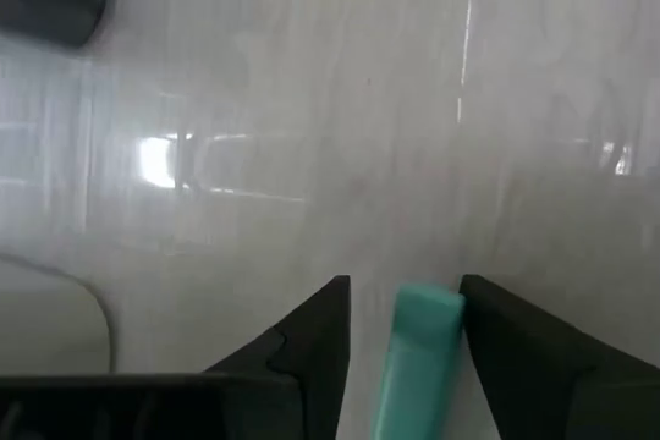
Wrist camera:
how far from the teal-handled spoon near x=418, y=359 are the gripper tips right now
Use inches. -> Around 0.9 inches
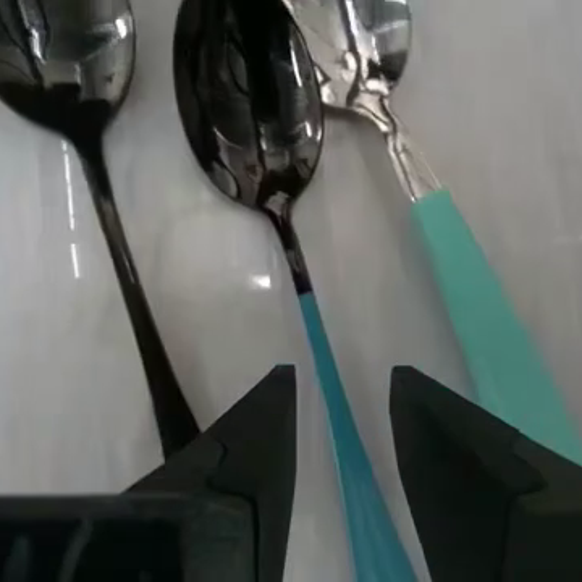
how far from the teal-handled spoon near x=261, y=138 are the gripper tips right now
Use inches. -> Around 2.2 inches
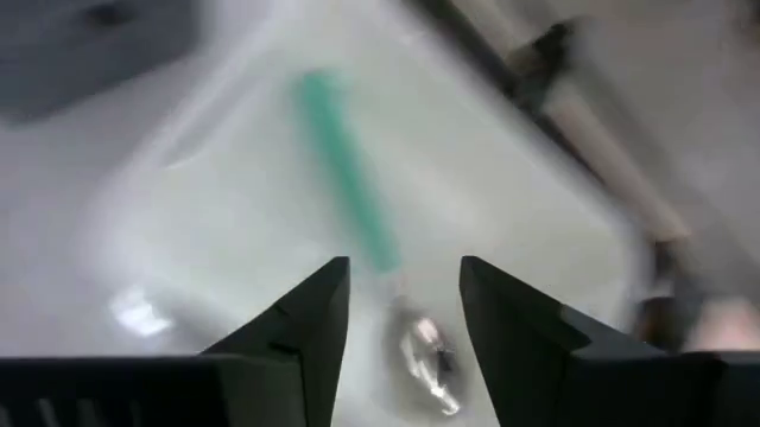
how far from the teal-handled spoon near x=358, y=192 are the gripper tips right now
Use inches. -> Around 4.8 inches
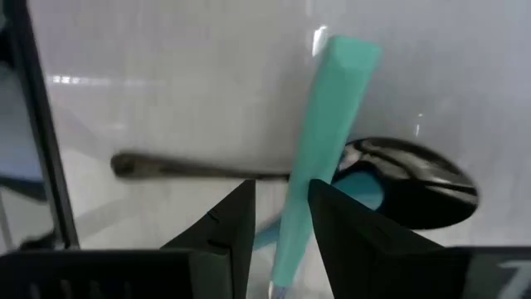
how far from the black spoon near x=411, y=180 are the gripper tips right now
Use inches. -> Around 1.9 inches
